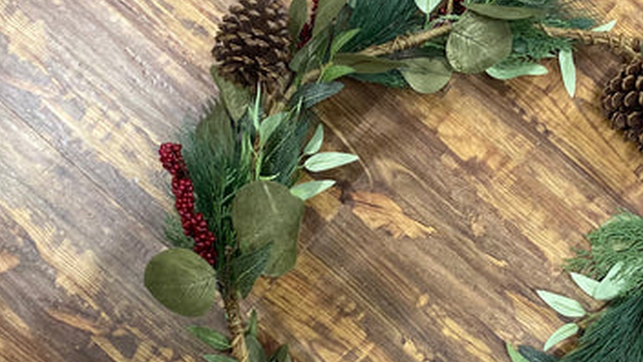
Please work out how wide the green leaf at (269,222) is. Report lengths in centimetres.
about 5.2 centimeters
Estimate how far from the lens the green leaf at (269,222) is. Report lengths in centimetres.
about 102.2 centimeters
